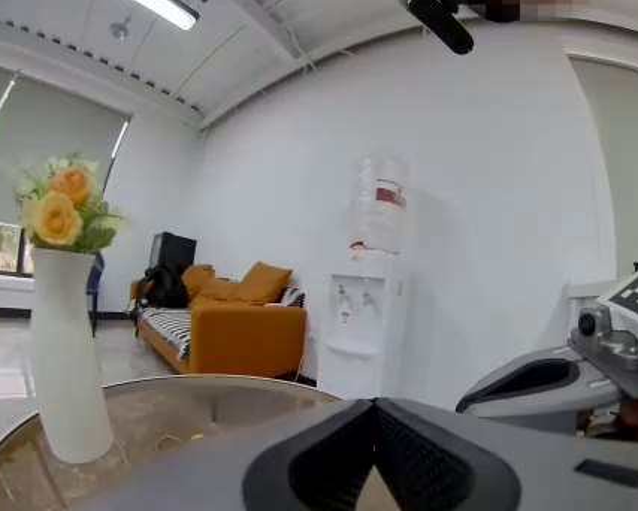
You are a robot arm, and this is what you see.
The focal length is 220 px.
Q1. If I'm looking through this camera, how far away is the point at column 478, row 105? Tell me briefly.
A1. The camera sees the point at column 478, row 105 at a depth of 98.3 cm.

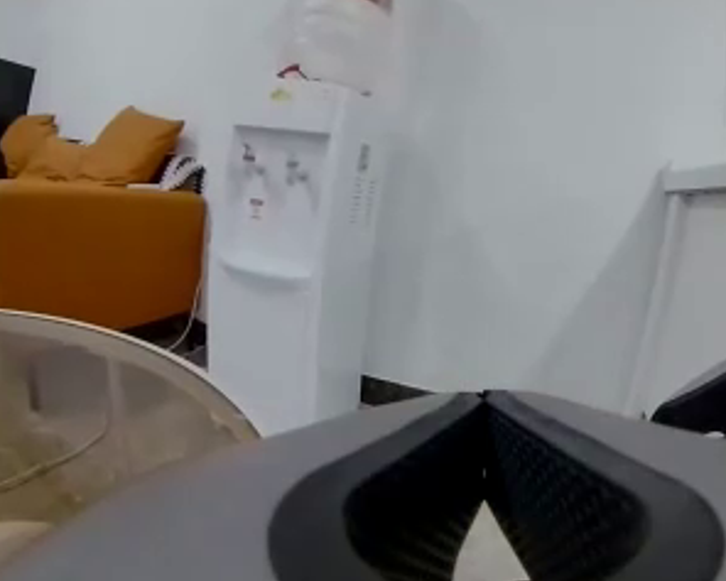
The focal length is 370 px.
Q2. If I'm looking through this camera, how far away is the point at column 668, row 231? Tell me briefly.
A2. The camera sees the point at column 668, row 231 at a depth of 65.6 cm.

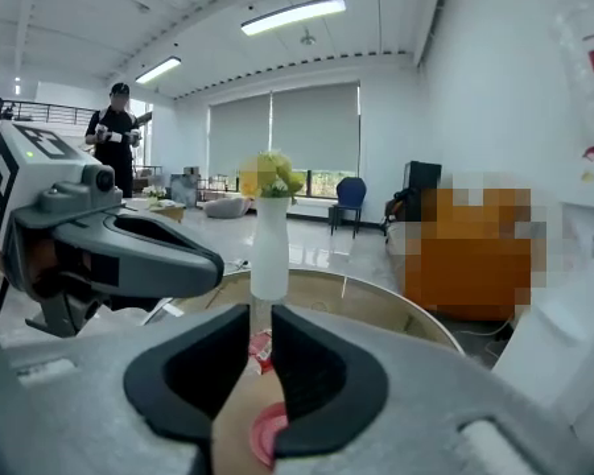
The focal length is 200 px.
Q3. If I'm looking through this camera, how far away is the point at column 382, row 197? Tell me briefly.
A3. The camera sees the point at column 382, row 197 at a depth of 320.0 cm.

